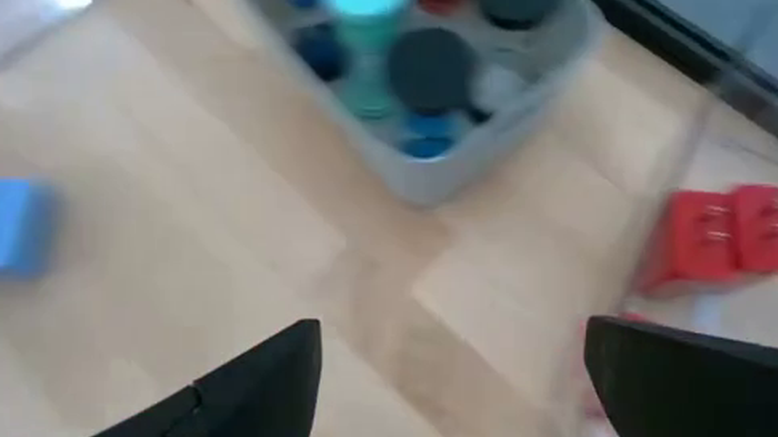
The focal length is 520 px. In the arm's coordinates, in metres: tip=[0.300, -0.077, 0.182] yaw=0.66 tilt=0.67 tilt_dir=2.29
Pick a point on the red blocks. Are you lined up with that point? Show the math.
Red blocks: pixel (725, 237)
Where the gripper would land if it went straight down: (448, 394)
Gap right in the image ≈ 0.140 m
Gap up in the image ≈ 0.073 m
Image right, in the arm's axes = (cos(yaw), sin(yaw)) = (cos(0.66), sin(0.66)) = (0.790, 0.613)
Image up, in the arm's axes = (-sin(yaw), cos(yaw)) = (-0.613, 0.790)
Move = gap right × image right + gap up × image up = 0.140 × (0.790, 0.613) + 0.073 × (-0.613, 0.790) = (0.066, 0.143) m
Target = tip + move = (0.300, -0.077) + (0.066, 0.143) = (0.366, 0.066) m
Distance to move = √(0.066² + 0.143²) = 0.157 m
Lined up (within 0.02 m)? 0.157 ≥ 0.02, so no
